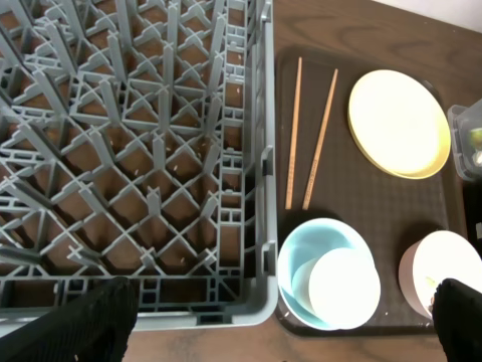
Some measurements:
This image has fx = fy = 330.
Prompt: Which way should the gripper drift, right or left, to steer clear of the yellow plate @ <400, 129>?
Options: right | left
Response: left

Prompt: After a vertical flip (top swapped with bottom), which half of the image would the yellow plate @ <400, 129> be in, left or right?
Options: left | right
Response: right

